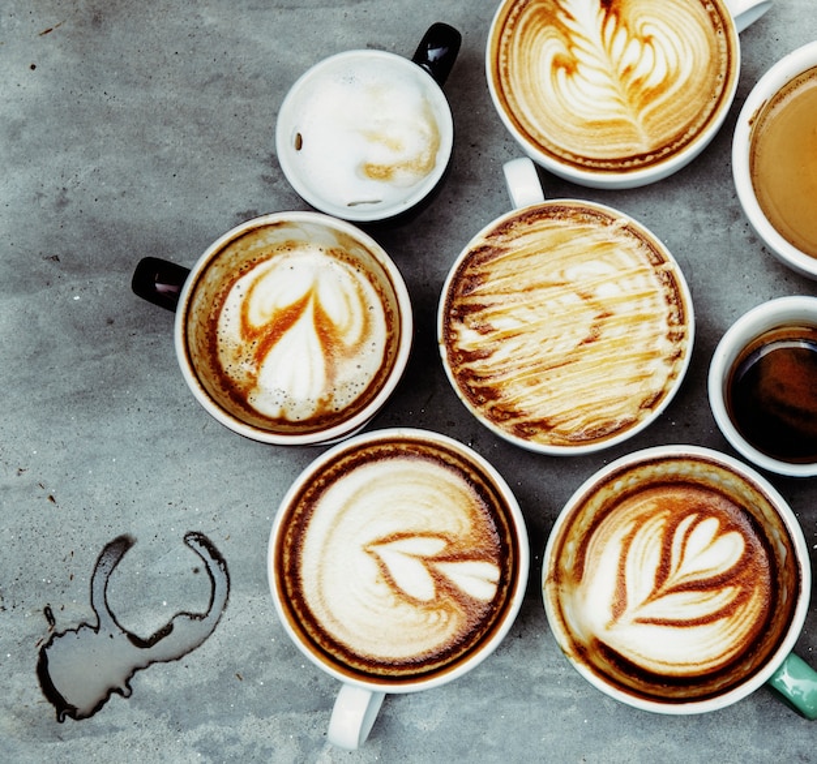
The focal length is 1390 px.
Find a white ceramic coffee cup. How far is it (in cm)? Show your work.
Position in the image: (513, 582)
Opposite edges: (343, 746), (443, 436)
Size in the image = sqrt((443 - 343)^2 + (746 - 436)^2) = 326 px
Actual size: about 12.1 cm
Distance from the camera = focal length * actual size / size in the image = 1390 * 12.1 / 326 = 51.6 cm
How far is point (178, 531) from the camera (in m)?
0.571
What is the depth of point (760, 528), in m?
0.519
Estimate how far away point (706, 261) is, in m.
0.560
